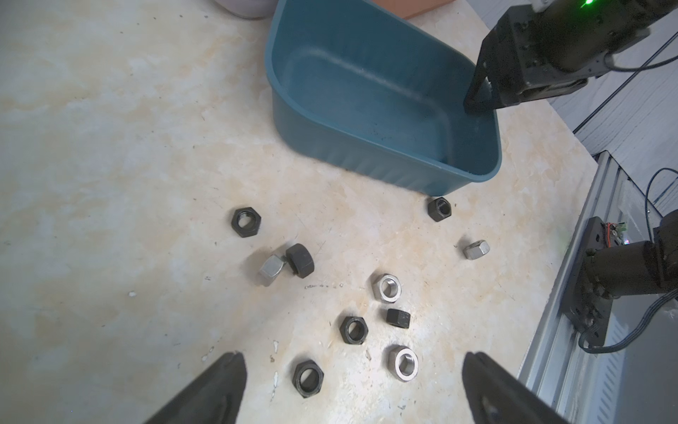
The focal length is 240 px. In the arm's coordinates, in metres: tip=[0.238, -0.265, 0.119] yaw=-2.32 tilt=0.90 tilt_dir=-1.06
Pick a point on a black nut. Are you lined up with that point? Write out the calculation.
Black nut: at (307, 372)
Where the gripper would land if it went straight down: (298, 340)
Gap right in the picture ≈ 0.008 m
Gap up in the picture ≈ -0.022 m
Picture right, in the arm's axes = (cos(yaw), sin(yaw)) = (cos(-2.32), sin(-2.32)) = (-0.681, -0.732)
Picture up, in the arm's axes = (-sin(yaw), cos(yaw)) = (0.732, -0.681)
Move = gap right × picture right + gap up × picture up = 0.008 × (-0.681, -0.732) + (-0.022) × (0.732, -0.681) = (-0.022, 0.009) m
New position = tip + move = (0.238, -0.265) + (-0.022, 0.009) = (0.216, -0.256) m
Distance to move = √((-0.022)² + 0.009²) = 0.024 m
Lined up (within 0.02 m)? 0.024 ≥ 0.02, so no
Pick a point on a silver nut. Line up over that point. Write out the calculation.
Silver nut: at (402, 363)
Where the gripper would land if it went straight down: (298, 340)
Gap right in the picture ≈ 0.091 m
Gap up in the picture ≈ -0.019 m
Picture right, in the arm's axes = (cos(yaw), sin(yaw)) = (cos(-2.32), sin(-2.32)) = (-0.681, -0.732)
Picture up, in the arm's axes = (-sin(yaw), cos(yaw)) = (0.732, -0.681)
Move = gap right × picture right + gap up × picture up = 0.091 × (-0.681, -0.732) + (-0.019) × (0.732, -0.681) = (-0.076, -0.054) m
New position = tip + move = (0.238, -0.265) + (-0.076, -0.054) = (0.162, -0.319) m
Distance to move = √((-0.076)² + (-0.054)²) = 0.093 m
Lined up before moving (within 0.02 m)? 0.093 ≥ 0.02, so no
